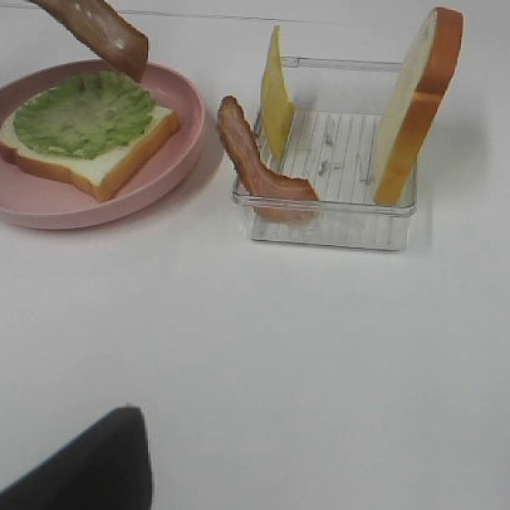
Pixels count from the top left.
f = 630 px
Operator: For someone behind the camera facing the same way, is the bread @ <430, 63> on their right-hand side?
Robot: Yes
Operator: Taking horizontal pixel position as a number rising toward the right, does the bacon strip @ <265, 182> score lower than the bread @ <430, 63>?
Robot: Yes
